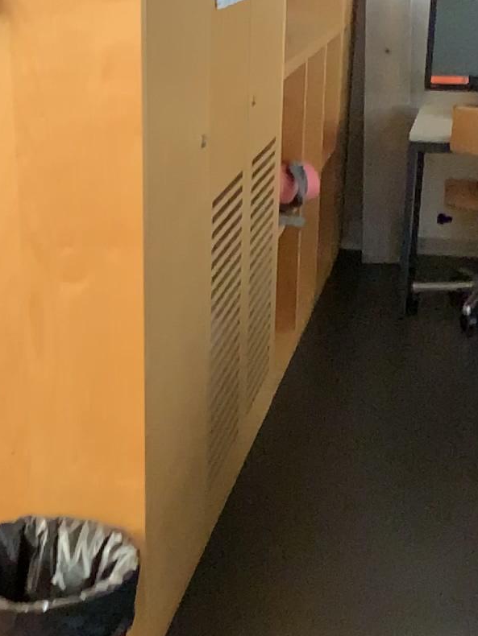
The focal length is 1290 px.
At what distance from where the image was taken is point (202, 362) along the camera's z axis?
9.85ft

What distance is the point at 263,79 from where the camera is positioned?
365 cm

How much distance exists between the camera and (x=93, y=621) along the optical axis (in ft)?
7.43

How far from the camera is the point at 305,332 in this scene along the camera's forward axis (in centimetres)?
492

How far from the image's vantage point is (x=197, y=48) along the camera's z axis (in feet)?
8.74

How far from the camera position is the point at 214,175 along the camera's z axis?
115 inches

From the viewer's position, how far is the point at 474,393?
4.48 metres

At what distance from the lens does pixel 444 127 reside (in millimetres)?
4906

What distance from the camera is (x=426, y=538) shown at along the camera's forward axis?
3381mm
